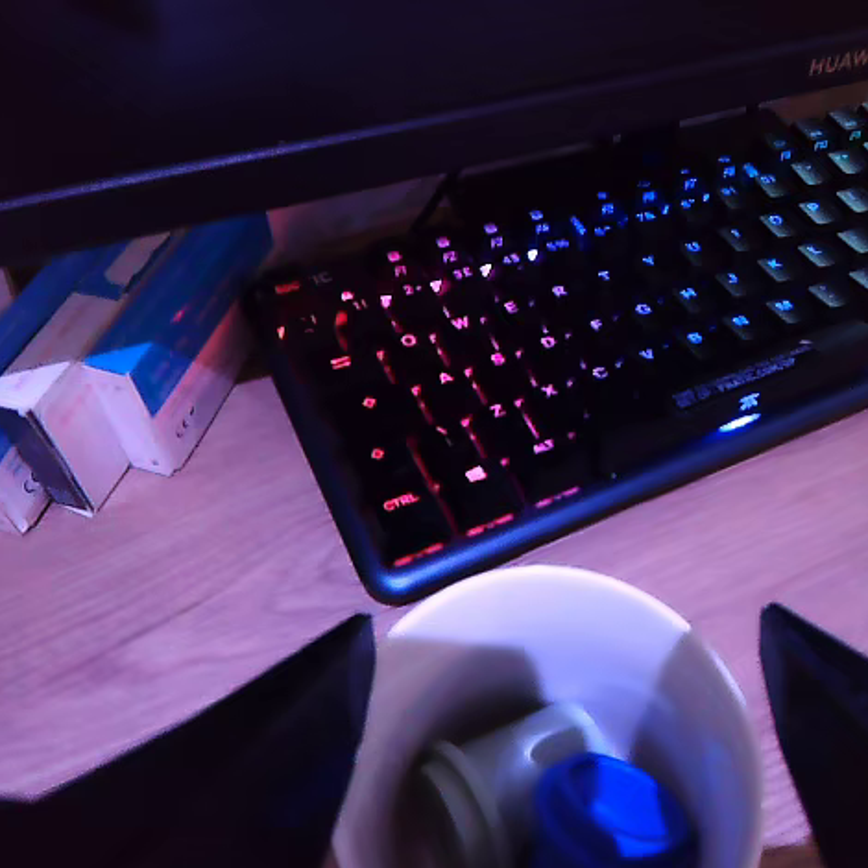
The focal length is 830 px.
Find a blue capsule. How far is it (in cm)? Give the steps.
Position in the image: (606, 820)
Endpoints: (534, 819), (689, 819)
Apparent size = 689 - 534 = 155 px
Real size ≈ 3.4 cm
Depth = focal length * real size / apparent size = 830 * 3.4 / 155 = 18.2 cm
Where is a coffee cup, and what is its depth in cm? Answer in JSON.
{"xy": [710, 711], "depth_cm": 17.3}
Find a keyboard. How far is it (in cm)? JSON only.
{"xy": [710, 314], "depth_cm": 29.4}
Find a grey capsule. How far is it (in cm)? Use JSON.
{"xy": [481, 774], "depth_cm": 19.5}
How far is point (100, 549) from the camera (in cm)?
27.5
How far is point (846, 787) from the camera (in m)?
0.097
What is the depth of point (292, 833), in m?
0.098
